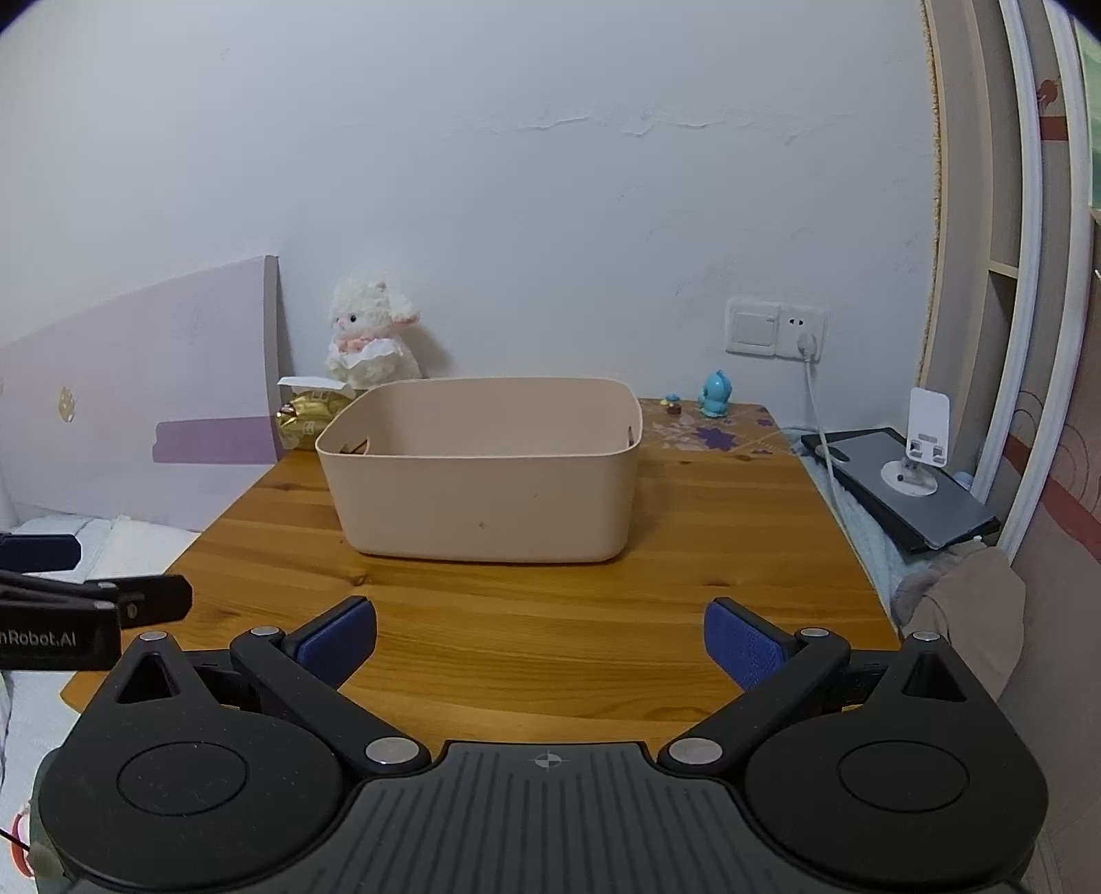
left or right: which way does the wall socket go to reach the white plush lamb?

Left

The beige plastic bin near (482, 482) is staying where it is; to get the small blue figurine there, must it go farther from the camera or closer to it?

Closer

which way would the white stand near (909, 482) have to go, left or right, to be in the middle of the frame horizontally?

Left

